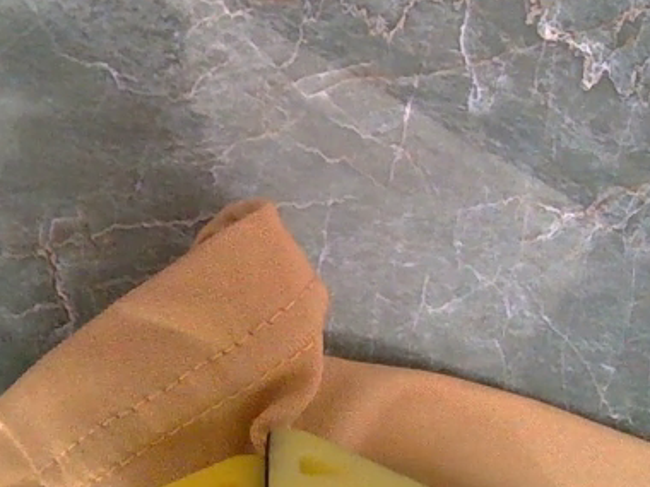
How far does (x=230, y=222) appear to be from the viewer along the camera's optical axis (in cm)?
11.9

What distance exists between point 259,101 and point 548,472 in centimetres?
10.4

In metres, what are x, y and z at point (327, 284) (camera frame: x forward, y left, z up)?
(0.131, 0.000, -0.008)

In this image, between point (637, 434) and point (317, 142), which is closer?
point (317, 142)

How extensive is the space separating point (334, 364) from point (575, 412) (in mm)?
61

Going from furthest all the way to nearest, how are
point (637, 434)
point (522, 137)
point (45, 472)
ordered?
point (637, 434) > point (522, 137) > point (45, 472)

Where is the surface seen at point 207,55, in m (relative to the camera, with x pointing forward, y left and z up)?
(0.112, 0.020, 0.032)

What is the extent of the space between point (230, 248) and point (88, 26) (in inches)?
1.70

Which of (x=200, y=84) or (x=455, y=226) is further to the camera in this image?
(x=455, y=226)

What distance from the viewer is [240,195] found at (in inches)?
4.74

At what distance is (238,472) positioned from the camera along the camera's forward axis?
0.260ft

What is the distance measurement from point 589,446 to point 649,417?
0.018m

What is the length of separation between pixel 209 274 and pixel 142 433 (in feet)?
0.089

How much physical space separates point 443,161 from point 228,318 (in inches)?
2.07

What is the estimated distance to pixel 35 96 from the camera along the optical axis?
0.345ft

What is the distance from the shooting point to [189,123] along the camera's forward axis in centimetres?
11.4

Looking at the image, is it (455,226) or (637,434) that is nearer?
(455,226)

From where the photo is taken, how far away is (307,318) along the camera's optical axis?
11.4 cm

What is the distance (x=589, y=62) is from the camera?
0.136 metres

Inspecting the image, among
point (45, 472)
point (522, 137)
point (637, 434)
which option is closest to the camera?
point (45, 472)

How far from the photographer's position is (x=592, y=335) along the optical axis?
0.154 meters

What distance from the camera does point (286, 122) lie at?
120 mm

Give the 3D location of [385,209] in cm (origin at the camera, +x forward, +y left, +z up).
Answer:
(13.0, -1.1, 0.7)
